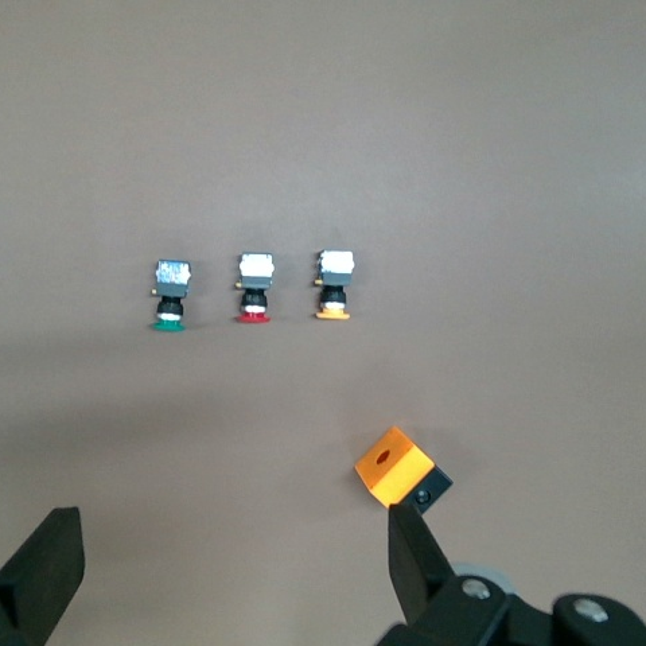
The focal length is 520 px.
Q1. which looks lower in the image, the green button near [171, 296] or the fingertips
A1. the fingertips

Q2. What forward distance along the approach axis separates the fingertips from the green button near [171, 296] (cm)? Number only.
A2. 42

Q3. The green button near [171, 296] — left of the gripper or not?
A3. yes

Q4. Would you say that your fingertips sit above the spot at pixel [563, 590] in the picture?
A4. yes

